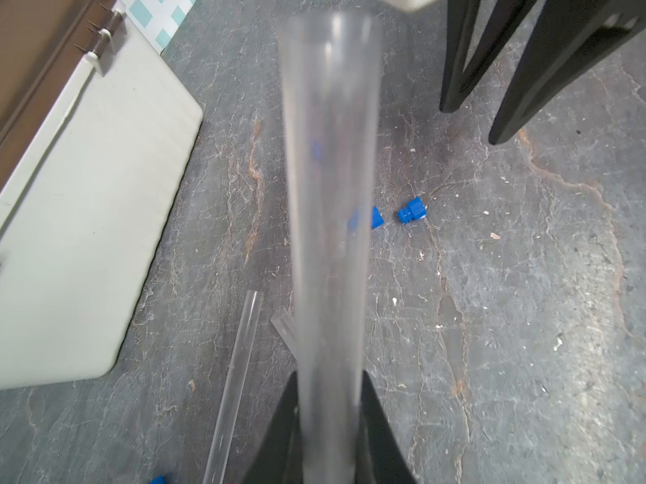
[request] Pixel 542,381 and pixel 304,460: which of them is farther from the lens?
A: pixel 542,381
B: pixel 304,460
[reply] A
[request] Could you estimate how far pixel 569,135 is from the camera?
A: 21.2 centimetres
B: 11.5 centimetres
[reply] A
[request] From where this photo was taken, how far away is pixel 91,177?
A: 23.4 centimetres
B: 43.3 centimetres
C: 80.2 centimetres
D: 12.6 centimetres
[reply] A
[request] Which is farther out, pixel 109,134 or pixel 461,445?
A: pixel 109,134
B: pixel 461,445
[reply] A
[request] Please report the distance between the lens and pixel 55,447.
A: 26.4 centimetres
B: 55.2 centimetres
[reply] A
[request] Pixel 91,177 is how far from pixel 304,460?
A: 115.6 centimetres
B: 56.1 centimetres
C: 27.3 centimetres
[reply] C
